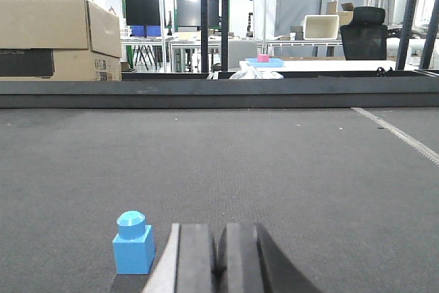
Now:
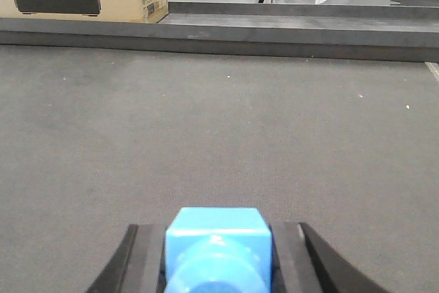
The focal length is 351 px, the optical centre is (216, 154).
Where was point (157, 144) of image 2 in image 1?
[99, 157]
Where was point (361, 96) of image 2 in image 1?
[298, 125]
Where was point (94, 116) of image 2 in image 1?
[34, 145]
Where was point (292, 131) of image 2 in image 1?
[237, 145]
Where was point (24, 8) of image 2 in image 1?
out of view
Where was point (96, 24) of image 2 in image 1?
[48, 84]
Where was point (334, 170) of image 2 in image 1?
[279, 165]
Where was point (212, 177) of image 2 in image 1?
[156, 174]
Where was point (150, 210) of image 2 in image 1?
[84, 198]
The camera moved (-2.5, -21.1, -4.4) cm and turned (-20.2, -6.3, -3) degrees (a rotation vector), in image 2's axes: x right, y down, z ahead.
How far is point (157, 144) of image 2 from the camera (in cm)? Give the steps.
In image 1: (99, 157)
Lens distortion: small
Without the rotation = (99, 157) rotated by (20.2, 6.3, 3) degrees = (138, 25)
Shift in y = 25 - 144 = -119 px
Pixels from centre = 25 - 154 = -129 px
Depth = (focal length * move down - pixels from centre * move ahead) / shift = (351 * (-21.1) - (-129) * (-4.4)) / (-119) = (-7406.1 - 567.6) / (-119) = -7973.7 / (-119) = 67.0 cm
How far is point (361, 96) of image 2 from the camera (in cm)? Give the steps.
In image 1: (298, 125)
Lens distortion: small
Without the rotation = (298, 125) rotated by (20.2, 6.3, 3) degrees = (356, -6)
Shift in y = -6 - 96 = -102 px
Pixels from centre = -6 - 154 = -160 px
Depth = (focal length * move down - pixels from centre * move ahead) / shift = (351 * (-21.1) - (-160) * (-4.4)) / (-102) = (-7406.1 - 704) / (-102) = -8110.1 / (-102) = 79.5 cm
